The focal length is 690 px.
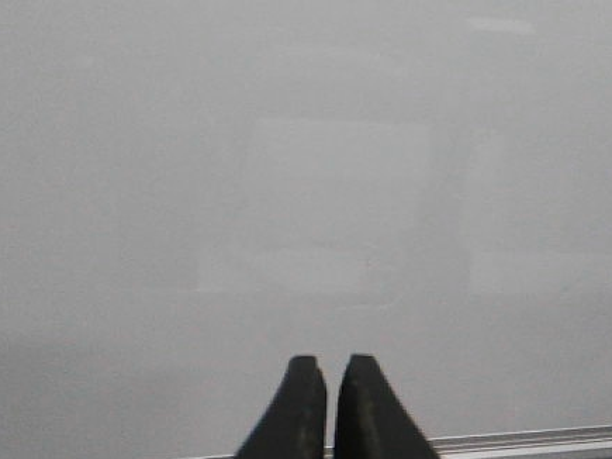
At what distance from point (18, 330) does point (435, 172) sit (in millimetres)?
169

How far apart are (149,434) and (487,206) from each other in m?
0.169

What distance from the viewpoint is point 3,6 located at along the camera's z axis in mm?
226

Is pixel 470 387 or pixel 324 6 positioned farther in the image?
pixel 470 387

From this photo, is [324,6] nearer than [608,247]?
Yes

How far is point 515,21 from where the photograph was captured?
0.858 ft

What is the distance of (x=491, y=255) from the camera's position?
29.5 cm

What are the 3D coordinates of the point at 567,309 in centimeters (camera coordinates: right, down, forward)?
(12.0, 3.6, 31.6)

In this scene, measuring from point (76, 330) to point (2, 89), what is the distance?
92 millimetres

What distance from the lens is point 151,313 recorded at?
27.3cm

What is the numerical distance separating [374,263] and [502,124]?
7.7 centimetres

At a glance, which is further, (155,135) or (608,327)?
(608,327)

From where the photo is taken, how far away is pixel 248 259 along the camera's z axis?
274 millimetres

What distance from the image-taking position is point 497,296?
30.5cm

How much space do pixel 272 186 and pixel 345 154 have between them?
0.101ft

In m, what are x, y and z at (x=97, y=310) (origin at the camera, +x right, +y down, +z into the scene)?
(-0.079, 0.031, 0.269)

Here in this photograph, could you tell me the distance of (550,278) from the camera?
1.007ft

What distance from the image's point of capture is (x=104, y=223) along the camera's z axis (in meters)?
0.258

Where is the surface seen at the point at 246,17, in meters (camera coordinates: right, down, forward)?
(-0.021, -0.074, 0.241)

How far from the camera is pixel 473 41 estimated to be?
26.1cm

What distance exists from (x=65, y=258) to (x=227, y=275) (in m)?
0.059
